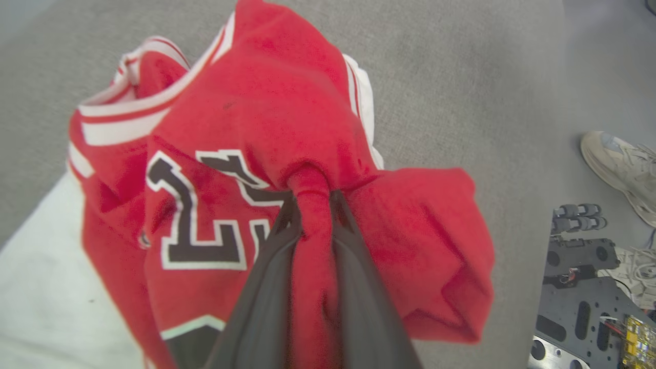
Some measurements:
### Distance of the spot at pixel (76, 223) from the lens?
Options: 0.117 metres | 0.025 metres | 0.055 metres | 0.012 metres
0.117 metres

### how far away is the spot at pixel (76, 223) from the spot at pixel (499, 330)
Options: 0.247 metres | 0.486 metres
0.247 metres

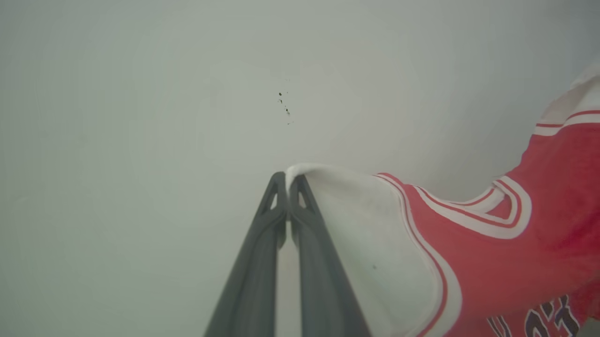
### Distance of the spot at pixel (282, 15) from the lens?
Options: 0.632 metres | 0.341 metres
0.341 metres

